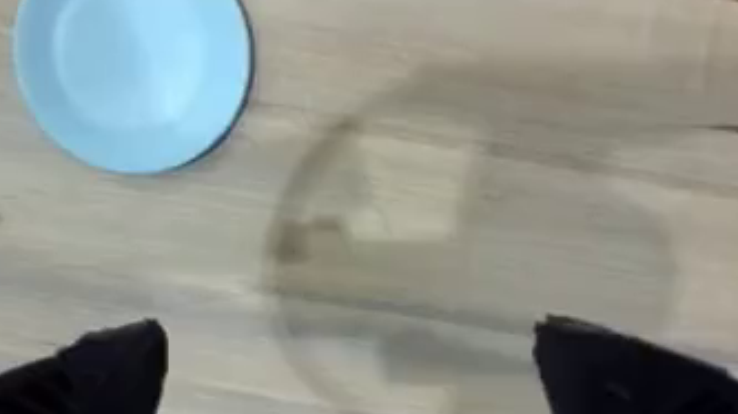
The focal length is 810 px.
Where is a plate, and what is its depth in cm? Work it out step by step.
Pixel: (131, 52)
Edges: (12, 50), (253, 50)
Apparent size = 253 - 12 = 241 px
Real size ≈ 11.8 cm
Depth = focal length · real size / apparent size = 810 · 11.8 / 241 = 39.7 cm
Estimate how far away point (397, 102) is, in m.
0.40
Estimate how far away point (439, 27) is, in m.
0.39
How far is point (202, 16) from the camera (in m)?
0.39
